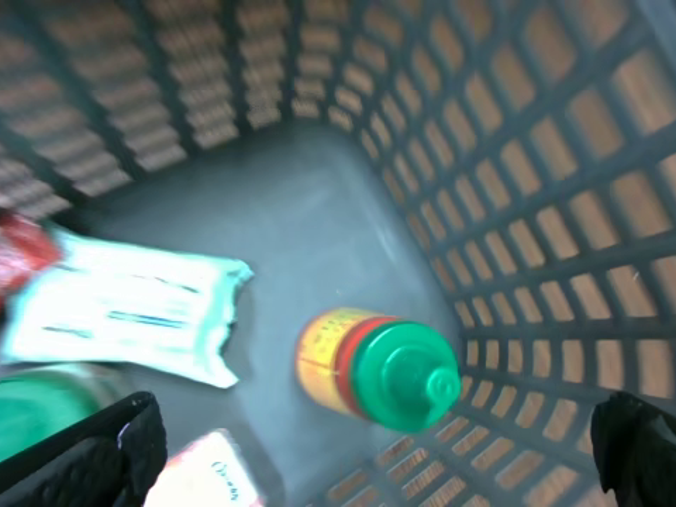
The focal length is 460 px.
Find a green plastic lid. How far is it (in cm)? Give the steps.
Position in the image: (404, 372)
Opposite edges: (367, 338), (444, 415)
Size in the image = sqrt((444 - 367)^2 + (415 - 338)^2) = 109 px
True size: about 3.9 cm
Distance = focal length * true size / size in the image = 460 * 3.9 / 109 = 16.5 cm
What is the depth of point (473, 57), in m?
0.201
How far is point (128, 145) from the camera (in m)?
0.251
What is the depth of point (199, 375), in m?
0.266
